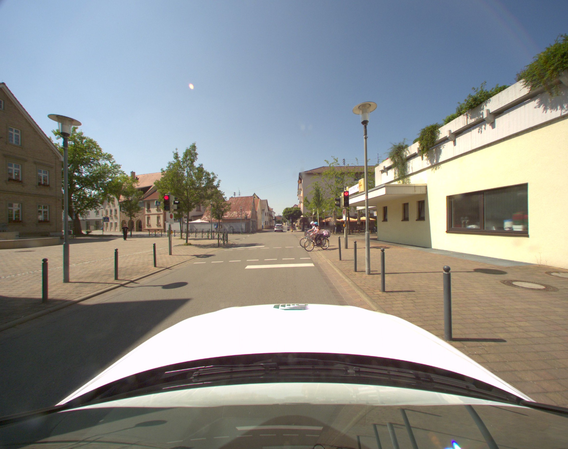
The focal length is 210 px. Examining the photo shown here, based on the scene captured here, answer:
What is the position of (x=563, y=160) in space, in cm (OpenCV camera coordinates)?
(700, -158, 540)

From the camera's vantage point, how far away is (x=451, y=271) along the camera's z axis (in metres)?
5.63

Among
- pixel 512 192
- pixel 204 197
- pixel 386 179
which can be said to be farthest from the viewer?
pixel 204 197

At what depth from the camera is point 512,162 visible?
6560mm

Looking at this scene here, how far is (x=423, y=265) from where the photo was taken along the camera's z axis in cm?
647

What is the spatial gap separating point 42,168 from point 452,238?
39.0 m

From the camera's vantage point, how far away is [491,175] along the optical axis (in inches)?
283

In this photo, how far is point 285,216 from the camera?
43887mm

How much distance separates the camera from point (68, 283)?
575cm

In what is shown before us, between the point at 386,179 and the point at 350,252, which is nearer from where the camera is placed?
the point at 350,252

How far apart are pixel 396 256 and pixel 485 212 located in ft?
11.1

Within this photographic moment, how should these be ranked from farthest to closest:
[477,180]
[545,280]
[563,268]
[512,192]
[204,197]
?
1. [204,197]
2. [477,180]
3. [512,192]
4. [563,268]
5. [545,280]

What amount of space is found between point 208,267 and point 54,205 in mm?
31166

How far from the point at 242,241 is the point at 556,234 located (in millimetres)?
19928

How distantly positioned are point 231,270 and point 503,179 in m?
9.31

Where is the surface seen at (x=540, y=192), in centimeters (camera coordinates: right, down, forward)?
(702, -83, 590)

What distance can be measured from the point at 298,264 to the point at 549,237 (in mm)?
7009

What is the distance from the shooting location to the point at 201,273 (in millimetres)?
6805

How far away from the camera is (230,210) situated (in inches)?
1591

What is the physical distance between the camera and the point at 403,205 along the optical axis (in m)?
12.4

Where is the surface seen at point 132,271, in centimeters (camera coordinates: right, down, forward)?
(-534, 162, 729)

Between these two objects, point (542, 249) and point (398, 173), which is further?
point (398, 173)

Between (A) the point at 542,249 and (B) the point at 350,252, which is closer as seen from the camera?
(A) the point at 542,249
